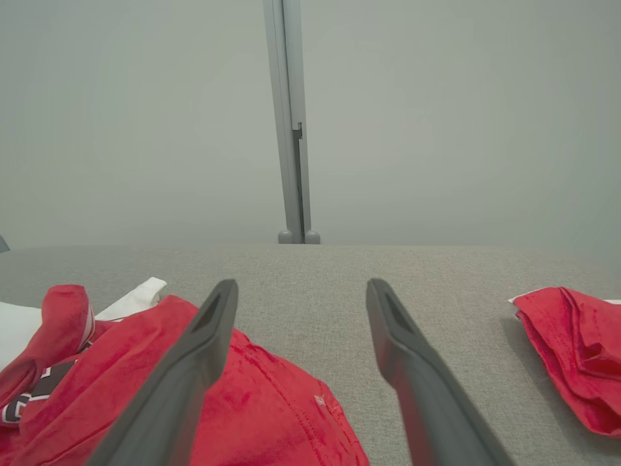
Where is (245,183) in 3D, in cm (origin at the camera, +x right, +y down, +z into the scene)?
(-16.3, -12.1, 79.3)

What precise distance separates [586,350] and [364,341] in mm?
168

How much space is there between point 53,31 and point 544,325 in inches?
39.69

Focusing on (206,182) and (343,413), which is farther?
(206,182)

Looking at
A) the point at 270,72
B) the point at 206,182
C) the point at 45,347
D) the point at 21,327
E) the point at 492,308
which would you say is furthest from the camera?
the point at 206,182

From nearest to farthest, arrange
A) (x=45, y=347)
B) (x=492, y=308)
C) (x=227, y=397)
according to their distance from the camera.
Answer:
1. (x=227, y=397)
2. (x=45, y=347)
3. (x=492, y=308)

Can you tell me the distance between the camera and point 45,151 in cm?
81.3

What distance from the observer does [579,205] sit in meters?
0.710

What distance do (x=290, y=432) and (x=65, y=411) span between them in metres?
0.153

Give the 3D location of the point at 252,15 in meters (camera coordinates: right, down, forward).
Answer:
(-0.113, -0.418, 0.637)

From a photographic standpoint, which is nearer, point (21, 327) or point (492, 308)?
point (21, 327)

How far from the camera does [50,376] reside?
217 millimetres

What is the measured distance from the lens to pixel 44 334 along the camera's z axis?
23.4 centimetres

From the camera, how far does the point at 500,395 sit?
24.1 centimetres

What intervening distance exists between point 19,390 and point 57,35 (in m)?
0.803

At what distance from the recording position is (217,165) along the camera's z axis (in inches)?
30.66

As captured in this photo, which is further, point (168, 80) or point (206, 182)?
point (206, 182)

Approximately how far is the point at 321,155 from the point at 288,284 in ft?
1.400

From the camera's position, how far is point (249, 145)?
749 mm

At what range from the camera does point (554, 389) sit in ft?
0.801

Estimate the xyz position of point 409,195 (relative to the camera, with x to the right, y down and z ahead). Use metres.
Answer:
(0.224, -0.084, 0.752)

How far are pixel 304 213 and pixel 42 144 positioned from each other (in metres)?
0.709

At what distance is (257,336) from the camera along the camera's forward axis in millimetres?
302
